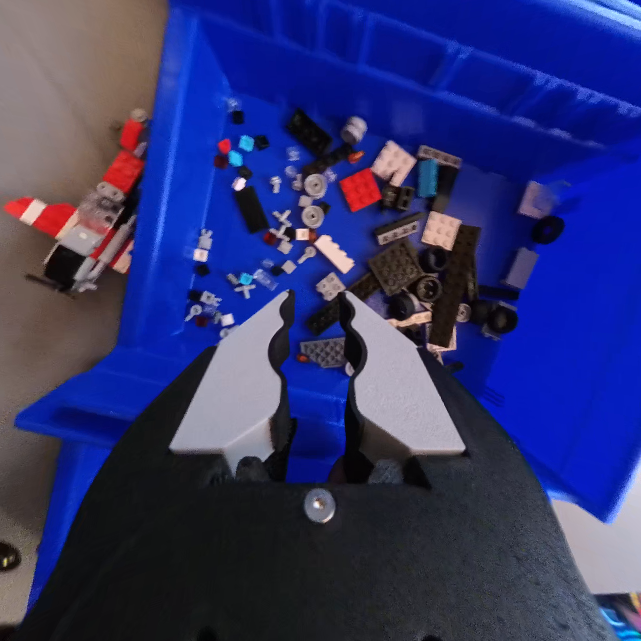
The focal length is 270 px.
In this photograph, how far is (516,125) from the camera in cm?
16.0

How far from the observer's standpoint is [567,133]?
0.16 metres

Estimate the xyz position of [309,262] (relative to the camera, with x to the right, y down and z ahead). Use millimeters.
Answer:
(-9, -46, 214)

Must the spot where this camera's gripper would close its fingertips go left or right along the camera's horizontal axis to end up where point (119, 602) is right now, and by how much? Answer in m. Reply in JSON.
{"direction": "left", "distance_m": 0.028}

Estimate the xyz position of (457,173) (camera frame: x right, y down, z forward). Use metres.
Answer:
(0.104, -0.112, 0.204)

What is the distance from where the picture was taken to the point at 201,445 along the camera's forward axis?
0.209 feet

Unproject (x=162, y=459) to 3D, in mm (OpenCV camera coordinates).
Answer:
(-36, 31, 61)

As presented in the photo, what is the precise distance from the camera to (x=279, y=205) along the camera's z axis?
0.677 feet

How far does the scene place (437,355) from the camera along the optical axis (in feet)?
0.73

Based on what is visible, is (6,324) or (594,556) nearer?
(6,324)

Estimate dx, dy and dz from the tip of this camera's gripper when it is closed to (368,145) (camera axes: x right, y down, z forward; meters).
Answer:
(0.038, -0.117, 0.050)

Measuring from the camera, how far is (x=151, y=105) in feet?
0.64

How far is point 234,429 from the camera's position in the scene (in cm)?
6.8

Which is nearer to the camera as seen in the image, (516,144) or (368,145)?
(516,144)

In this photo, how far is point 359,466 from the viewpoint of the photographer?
0.12m

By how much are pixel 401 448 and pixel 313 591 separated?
0.03 m

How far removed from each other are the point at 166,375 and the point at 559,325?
271 millimetres

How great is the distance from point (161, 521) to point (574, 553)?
43.1 cm

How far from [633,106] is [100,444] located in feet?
1.02

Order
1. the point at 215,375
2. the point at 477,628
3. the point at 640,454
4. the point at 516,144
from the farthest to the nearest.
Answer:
1. the point at 516,144
2. the point at 640,454
3. the point at 215,375
4. the point at 477,628

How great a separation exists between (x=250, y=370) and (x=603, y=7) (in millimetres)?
193

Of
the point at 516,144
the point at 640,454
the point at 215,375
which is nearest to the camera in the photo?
the point at 215,375

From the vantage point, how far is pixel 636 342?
0.15 meters

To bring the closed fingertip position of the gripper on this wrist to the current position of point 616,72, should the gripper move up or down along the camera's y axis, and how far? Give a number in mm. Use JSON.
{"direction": "up", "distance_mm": 96}

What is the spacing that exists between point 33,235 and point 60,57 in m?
0.12

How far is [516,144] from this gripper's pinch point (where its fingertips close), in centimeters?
16.2

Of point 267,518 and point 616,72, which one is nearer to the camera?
point 267,518
